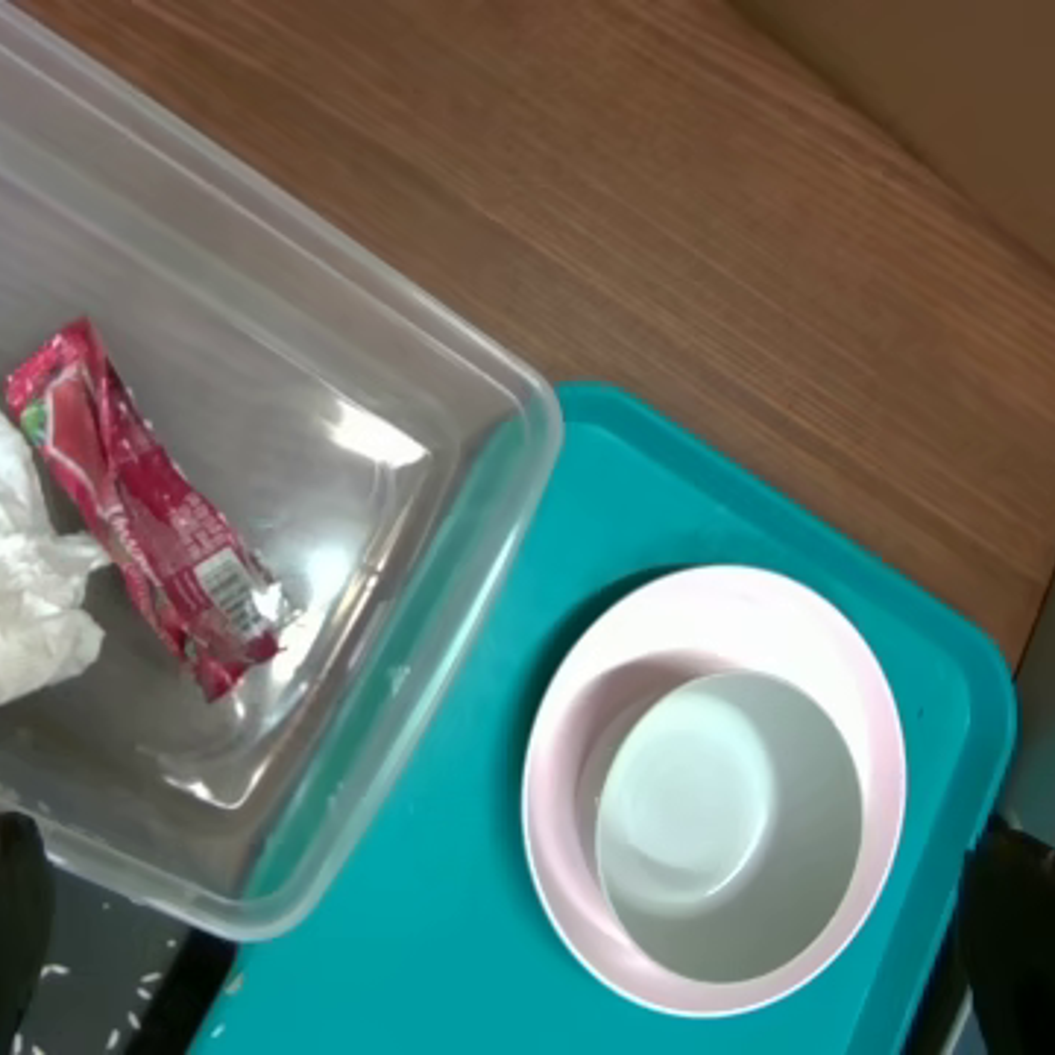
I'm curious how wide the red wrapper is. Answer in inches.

1.3

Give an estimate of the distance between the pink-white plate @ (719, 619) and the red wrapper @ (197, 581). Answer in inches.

8.6

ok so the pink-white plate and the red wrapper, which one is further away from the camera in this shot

pink-white plate

